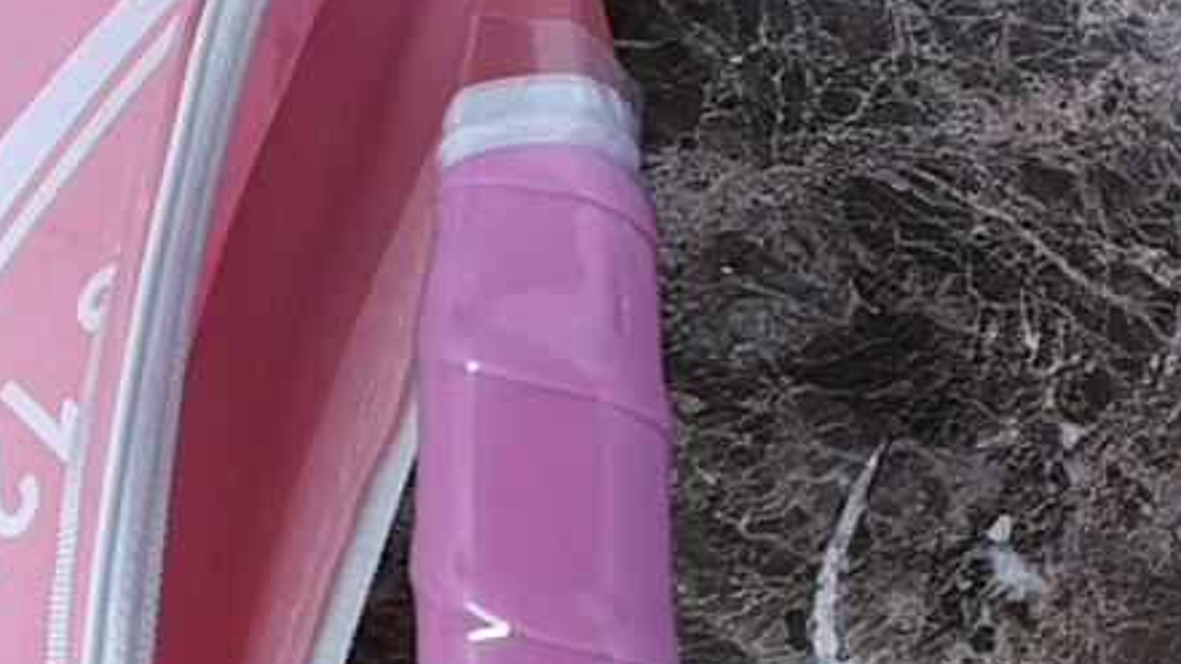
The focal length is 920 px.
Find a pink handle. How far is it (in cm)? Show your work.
Pixel: (544, 483)
Edges: (416, 586), (668, 580)
Size in pixels = sqrt((668 - 416)**2 + (586 - 580)**2) = 252 px
Actual size ~ 2.1 cm
Depth = focal length * actual size / size in pixels = 920 * 2.1 / 252 = 7.7 cm
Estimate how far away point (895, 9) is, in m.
0.17
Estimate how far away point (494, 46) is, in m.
0.08
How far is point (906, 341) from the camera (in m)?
0.17
